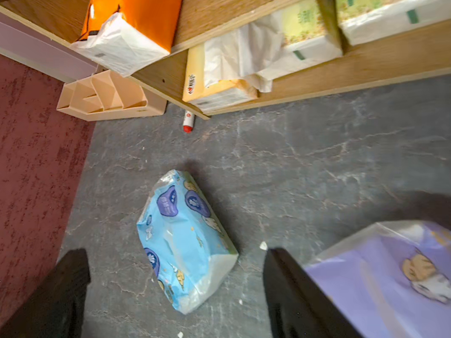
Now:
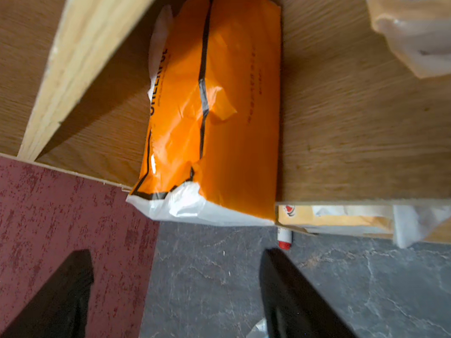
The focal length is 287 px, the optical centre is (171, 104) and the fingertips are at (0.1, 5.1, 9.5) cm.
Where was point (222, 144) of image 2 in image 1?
out of view
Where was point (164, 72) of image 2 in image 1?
out of view
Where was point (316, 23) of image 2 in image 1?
out of view
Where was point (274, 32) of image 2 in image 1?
out of view
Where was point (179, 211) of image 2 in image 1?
[108, 34]
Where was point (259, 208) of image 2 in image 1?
[162, 40]
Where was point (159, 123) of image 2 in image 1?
out of view
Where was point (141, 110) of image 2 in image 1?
out of view
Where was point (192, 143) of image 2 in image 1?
out of view
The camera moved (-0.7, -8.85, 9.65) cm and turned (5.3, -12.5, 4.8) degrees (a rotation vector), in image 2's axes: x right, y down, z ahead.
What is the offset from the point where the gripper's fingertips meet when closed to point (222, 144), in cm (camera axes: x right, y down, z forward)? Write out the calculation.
Match in image 1: out of view, so can't triangulate
Depth ≈ 16.3 cm
Right of the camera ≈ 2.9 cm
Down from the camera ≈ 2.1 cm
From the fingertips = (right, down, depth) - fingertips = (2.9, 2.1, 16.3) - (0.1, 5.1, 9.5) = (2.8, -3.0, 6.8) cm
Between the fingers? no
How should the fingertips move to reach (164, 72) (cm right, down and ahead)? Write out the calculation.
Match in image 1: out of view, so can't triangulate
Depth ≈ 20.5 cm
Right of the camera ≈ -0.5 cm
Down from the camera ≈ -2.1 cm
From the fingertips = (right, down, depth) - fingertips = (-0.5, -2.1, 20.5) - (0.1, 5.1, 9.5) = (-0.6, -7.2, 11.0) cm
Between the fingers? no
